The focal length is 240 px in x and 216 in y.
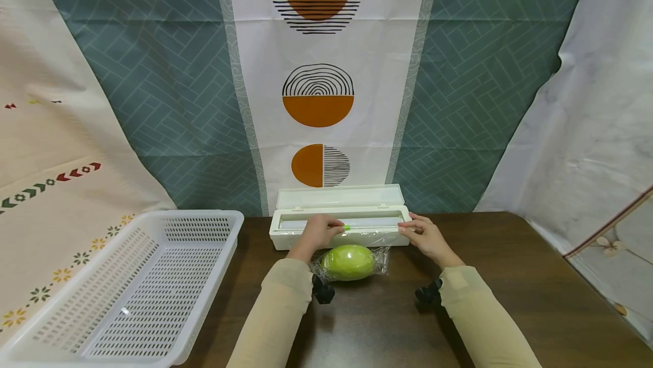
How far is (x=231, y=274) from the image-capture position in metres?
0.55

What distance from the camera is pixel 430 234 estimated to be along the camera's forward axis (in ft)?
1.64

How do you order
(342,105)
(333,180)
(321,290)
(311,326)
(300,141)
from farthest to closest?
(333,180) > (300,141) > (342,105) > (311,326) > (321,290)

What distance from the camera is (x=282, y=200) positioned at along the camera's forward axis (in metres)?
0.64

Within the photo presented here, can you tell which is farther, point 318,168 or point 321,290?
point 318,168

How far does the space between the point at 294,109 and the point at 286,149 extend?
11.5cm

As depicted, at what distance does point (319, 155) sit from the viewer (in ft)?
2.00

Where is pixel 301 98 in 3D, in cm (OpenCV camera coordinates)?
(-6.1, -20.3, 51.3)

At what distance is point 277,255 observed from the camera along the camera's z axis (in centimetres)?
60.6

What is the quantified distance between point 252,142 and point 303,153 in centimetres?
12.9

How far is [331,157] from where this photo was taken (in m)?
0.61

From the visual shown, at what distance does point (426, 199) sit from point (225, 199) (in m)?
0.58

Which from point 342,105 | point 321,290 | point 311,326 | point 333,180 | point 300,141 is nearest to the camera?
point 321,290

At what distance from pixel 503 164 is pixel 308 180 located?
1.651ft

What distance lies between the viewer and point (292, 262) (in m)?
0.41

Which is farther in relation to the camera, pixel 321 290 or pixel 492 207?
pixel 492 207

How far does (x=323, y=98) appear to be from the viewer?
1.692 feet

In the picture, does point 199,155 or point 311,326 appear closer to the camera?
point 311,326

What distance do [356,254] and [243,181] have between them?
14.70 inches

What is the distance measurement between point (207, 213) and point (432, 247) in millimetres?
520

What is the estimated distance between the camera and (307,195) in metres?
0.65

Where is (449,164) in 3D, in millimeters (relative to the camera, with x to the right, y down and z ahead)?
(305, -59, 615)

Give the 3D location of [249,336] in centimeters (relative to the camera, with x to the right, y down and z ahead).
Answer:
(-10.5, 22.1, 31.7)
